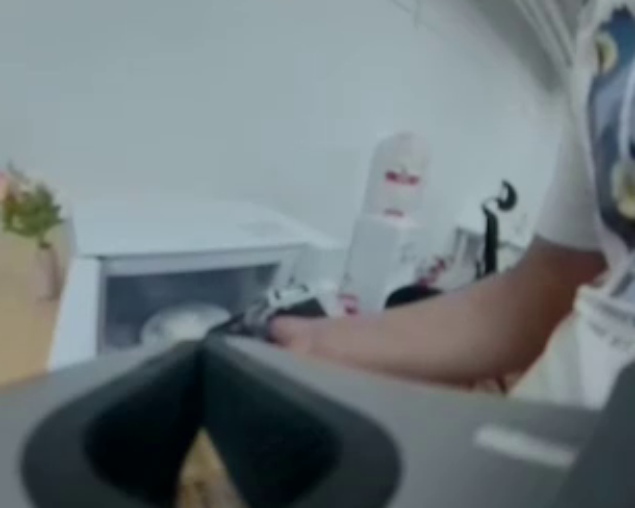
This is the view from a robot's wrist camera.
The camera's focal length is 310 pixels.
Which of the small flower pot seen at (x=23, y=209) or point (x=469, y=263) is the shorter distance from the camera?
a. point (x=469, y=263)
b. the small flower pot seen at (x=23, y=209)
b.
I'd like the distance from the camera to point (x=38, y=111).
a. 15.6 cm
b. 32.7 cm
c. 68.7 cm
c.
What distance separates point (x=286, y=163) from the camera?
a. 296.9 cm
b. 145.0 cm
b.
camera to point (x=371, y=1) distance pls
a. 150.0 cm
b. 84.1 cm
a.
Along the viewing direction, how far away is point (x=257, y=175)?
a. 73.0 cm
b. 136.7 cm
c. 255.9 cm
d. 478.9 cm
b.
